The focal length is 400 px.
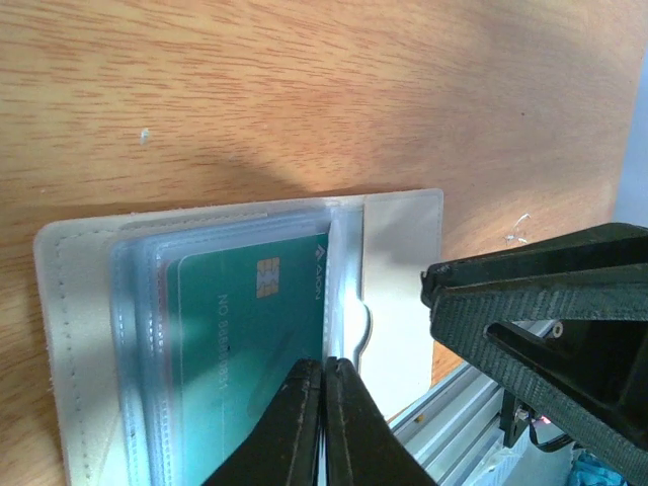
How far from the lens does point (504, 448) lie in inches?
13.22

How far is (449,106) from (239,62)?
0.115m

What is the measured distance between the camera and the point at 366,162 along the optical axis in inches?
5.90

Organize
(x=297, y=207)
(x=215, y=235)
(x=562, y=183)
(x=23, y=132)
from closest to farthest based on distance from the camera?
(x=23, y=132) → (x=215, y=235) → (x=297, y=207) → (x=562, y=183)

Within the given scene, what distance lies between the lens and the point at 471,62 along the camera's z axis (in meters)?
0.191

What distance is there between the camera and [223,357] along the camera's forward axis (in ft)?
0.340

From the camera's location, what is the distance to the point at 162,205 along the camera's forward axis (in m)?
0.098

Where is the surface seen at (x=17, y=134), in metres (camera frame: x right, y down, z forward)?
(-0.058, -0.020, 0.076)

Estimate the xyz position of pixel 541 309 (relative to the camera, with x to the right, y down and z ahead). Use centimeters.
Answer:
(6.0, 1.9, 10.7)

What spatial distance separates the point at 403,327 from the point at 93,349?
0.404 ft

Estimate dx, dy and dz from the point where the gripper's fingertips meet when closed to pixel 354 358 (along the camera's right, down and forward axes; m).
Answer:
(0.013, 0.013, 0.062)

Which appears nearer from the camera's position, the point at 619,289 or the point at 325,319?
the point at 619,289

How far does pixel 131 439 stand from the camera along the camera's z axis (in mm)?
95

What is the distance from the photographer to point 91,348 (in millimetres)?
86

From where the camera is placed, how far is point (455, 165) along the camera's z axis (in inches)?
7.84

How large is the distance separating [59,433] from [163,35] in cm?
9.5

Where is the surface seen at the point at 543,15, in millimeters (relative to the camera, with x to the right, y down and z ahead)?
(138, -139, 243)

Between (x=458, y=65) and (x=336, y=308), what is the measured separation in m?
0.129

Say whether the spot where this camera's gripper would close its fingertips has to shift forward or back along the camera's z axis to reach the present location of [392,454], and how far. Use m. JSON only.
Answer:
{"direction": "back", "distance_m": 0.039}

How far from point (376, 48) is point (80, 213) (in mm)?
111

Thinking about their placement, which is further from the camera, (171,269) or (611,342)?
(611,342)

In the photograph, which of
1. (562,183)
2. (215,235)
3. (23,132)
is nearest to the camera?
(23,132)

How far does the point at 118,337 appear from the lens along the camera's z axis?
89 mm

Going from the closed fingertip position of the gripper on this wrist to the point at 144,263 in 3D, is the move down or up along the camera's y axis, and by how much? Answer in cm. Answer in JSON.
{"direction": "up", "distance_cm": 2.9}

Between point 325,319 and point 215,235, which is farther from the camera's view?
point 325,319

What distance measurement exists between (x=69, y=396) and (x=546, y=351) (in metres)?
0.136

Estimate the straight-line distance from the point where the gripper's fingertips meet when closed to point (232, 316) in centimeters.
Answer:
2.8
